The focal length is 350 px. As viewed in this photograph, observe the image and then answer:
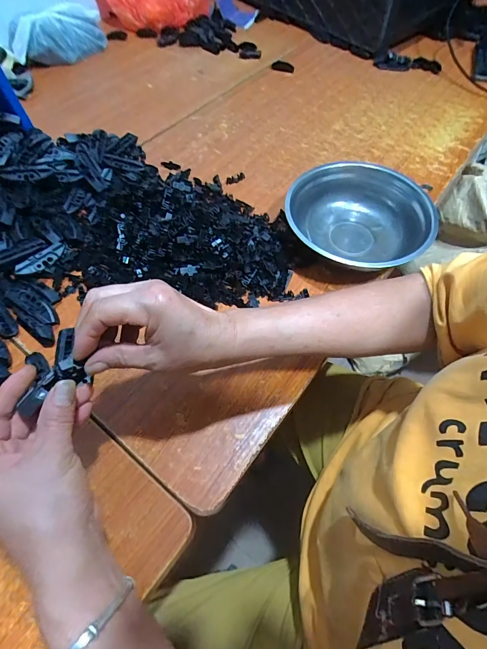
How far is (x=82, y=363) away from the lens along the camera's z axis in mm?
286

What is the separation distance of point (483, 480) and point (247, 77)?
0.902 metres

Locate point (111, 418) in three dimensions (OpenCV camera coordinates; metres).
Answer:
(-0.144, 0.101, 0.393)

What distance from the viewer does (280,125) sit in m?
0.680

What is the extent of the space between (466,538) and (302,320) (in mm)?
185

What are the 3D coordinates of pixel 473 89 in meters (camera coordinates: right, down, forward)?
(0.536, -0.548, 0.761)

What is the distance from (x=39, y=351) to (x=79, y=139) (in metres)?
0.368

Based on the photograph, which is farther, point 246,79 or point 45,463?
point 246,79

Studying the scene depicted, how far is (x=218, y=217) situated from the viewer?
48.1 centimetres

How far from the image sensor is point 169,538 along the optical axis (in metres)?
0.338

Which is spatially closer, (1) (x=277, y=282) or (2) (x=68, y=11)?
(1) (x=277, y=282)

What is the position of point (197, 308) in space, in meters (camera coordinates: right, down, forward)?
(-0.038, -0.014, 0.292)

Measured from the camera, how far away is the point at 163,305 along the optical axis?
0.874 ft

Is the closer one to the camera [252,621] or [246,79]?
[252,621]

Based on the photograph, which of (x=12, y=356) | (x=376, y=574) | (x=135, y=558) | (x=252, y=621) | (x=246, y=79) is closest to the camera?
(x=376, y=574)

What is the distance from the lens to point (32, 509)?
23.3 cm

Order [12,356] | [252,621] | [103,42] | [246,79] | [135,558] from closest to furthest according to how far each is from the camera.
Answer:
[135,558] → [252,621] → [12,356] → [246,79] → [103,42]

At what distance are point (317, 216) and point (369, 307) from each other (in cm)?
27.0

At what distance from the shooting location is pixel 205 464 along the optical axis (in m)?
0.367

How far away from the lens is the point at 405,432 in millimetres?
275

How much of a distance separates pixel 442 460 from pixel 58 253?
0.500 meters

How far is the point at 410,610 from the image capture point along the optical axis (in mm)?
199

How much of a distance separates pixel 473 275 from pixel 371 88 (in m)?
0.707
